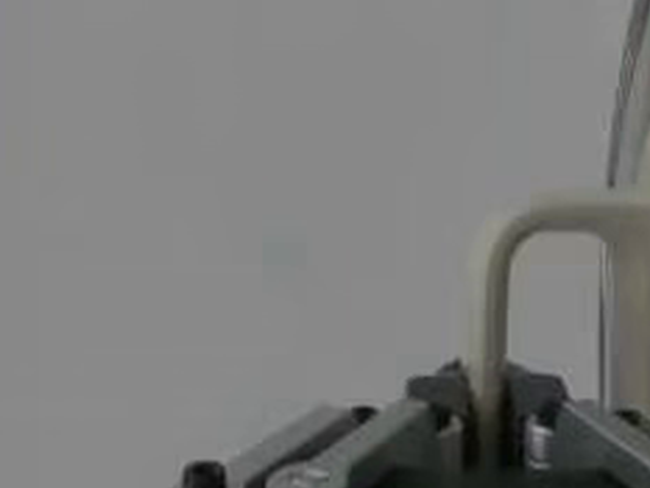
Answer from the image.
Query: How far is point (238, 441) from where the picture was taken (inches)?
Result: 21.1
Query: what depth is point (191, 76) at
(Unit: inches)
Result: 20.2
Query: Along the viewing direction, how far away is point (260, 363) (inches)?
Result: 20.9
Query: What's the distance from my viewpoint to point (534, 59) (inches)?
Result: 19.6
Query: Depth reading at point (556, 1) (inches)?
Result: 19.3
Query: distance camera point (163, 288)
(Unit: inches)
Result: 20.9
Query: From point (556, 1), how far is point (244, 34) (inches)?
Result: 6.9
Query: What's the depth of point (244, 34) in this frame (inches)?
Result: 20.0
